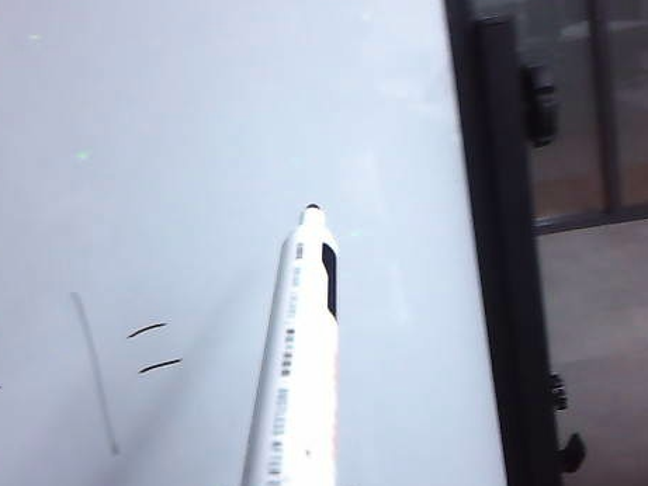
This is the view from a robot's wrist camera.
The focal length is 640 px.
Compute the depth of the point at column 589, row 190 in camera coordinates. Close to 302 centimetres.
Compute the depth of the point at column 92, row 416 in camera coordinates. Close to 45 centimetres.
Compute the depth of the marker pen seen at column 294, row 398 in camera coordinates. Close to 11 centimetres.
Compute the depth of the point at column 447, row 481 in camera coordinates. Close to 46 centimetres.
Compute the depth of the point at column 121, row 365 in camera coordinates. Close to 44 centimetres.
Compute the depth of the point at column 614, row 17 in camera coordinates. Close to 278 centimetres.
